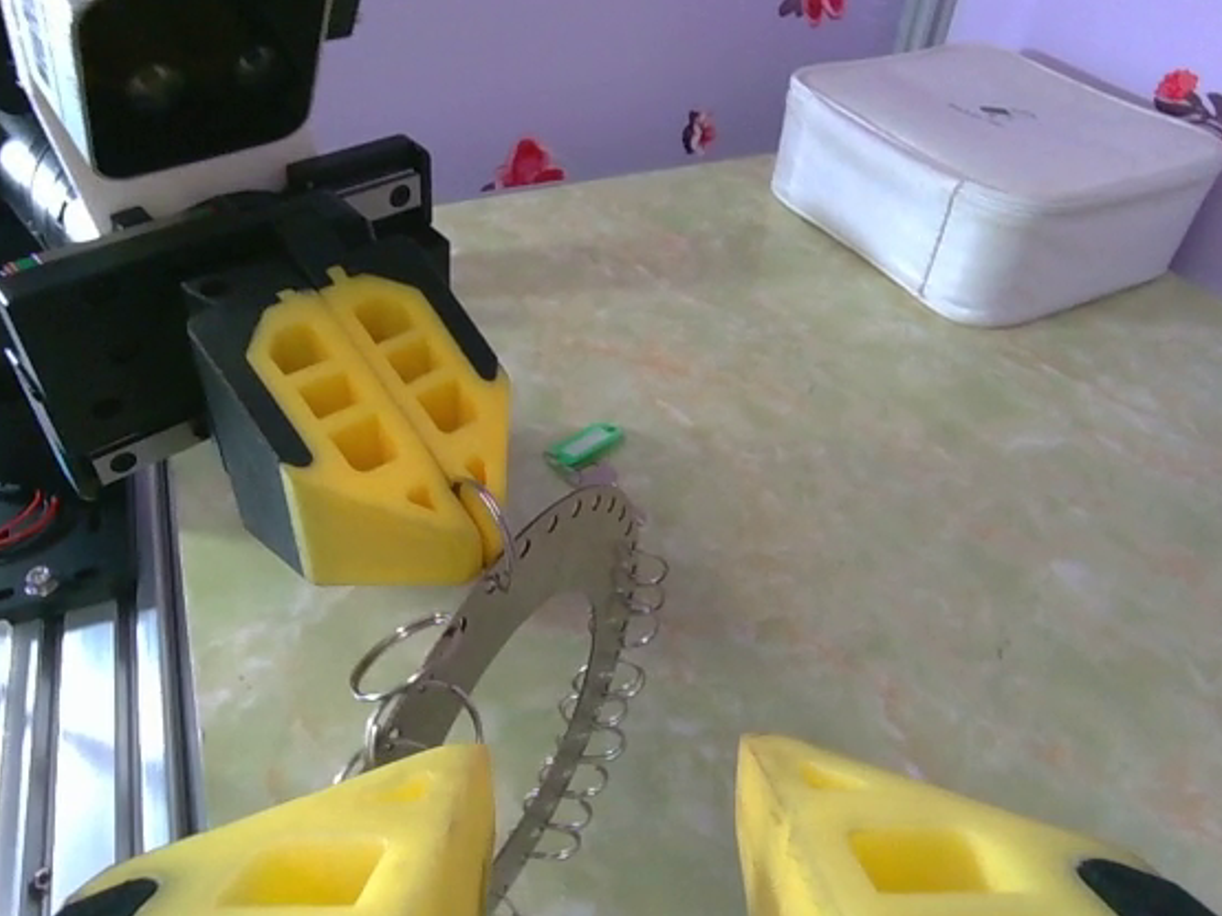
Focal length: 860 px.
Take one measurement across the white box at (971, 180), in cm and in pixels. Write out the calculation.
Real span ≈ 29.8 cm
Edges: (786, 105), (1167, 261)
Span in the image = √((1167 − 786)² + (261 − 105)²) = 412 px
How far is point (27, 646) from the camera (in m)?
0.365
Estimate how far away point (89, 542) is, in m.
0.396
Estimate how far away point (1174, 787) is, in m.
0.336
